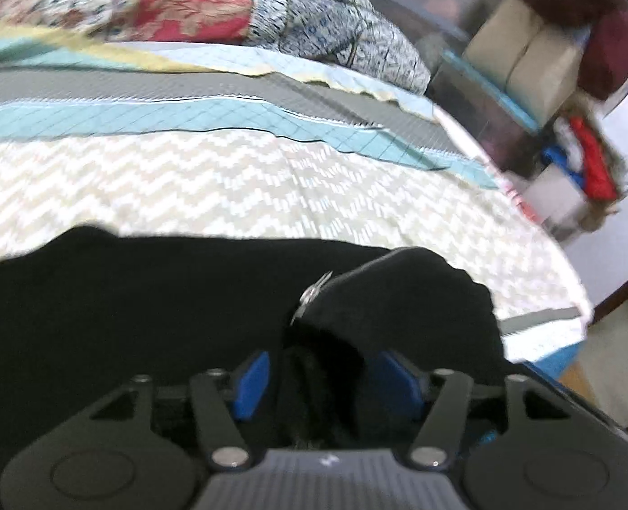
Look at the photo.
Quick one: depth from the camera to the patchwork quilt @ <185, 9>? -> 44.8 cm
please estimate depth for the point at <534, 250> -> 46.6 cm
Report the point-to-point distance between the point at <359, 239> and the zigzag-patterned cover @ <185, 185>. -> 15.8 cm
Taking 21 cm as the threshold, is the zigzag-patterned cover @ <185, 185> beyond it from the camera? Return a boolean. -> true
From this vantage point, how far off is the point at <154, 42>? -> 41.6 cm
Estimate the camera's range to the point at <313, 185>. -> 32.0 cm
